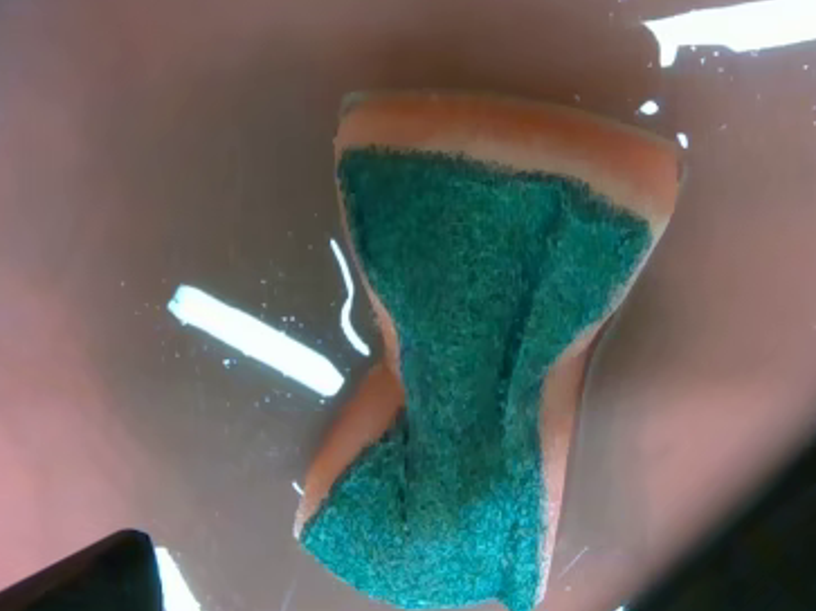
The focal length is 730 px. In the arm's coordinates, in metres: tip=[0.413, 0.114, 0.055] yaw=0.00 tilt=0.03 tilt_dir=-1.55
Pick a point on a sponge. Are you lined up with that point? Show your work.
Sponge: pixel (509, 196)
Going straight down, the gripper lands at: (510, 432)
Gap right in the picture ≈ 0.000 m
Gap up in the picture ≈ 0.041 m
Picture right, in the arm's axes = (cos(yaw), sin(yaw)) = (cos(0.00), sin(0.00)) = (1.000, 0.000)
Picture up, in the arm's axes = (-sin(yaw), cos(yaw)) = (0.000, 1.000)
Move = gap right × picture right + gap up × picture up = 0.000 × (1.000, 0.000) + 0.041 × (0.000, 1.000) = (0.000, 0.041) m
New position = tip + move = (0.413, 0.114) + (0.000, 0.041) = (0.413, 0.155) m
Distance to move = √(0.000² + 0.041²) = 0.041 m
Lined up (within 0.02 m)? 0.041 ≥ 0.02, so no
